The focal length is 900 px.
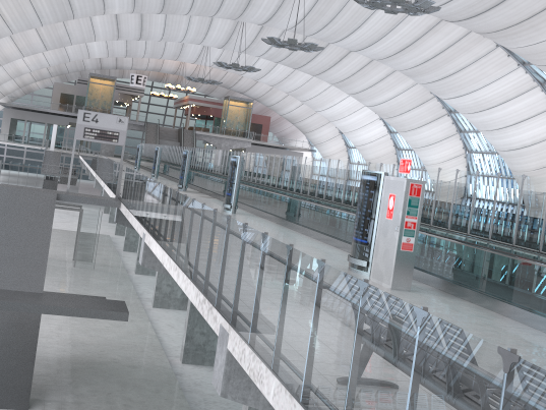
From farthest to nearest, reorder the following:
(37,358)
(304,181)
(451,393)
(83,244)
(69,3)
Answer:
(69,3) > (83,244) > (304,181) > (37,358) > (451,393)

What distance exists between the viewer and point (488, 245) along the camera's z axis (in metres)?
16.8

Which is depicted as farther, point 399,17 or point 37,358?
point 399,17

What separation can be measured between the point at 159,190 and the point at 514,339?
8.69 metres

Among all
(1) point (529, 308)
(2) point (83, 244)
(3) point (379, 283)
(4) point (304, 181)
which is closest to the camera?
(1) point (529, 308)

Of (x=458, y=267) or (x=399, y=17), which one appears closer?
(x=458, y=267)

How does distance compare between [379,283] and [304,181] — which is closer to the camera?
[379,283]

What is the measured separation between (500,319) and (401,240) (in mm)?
2406

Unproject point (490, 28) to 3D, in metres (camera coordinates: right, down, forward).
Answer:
(12.07, -9.76, 49.10)

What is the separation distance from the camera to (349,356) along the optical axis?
576 cm

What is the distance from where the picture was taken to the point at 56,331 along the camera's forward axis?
31.8 m

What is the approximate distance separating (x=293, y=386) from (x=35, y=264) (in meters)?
17.4

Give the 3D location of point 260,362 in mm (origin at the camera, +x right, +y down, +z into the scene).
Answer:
(-103, 1392, 8060)

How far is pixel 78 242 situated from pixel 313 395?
42.9 meters

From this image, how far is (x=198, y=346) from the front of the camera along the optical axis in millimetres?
29910

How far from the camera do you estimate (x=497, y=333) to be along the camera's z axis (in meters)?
11.4

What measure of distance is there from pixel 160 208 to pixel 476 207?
248 inches

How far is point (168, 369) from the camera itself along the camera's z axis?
28339 millimetres

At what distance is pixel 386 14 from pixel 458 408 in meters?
58.4

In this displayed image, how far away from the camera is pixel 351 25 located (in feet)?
205

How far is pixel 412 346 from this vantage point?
15.8 ft

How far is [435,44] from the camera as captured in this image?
62466 mm

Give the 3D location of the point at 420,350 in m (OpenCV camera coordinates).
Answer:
(0.77, 0.76, 4.69)
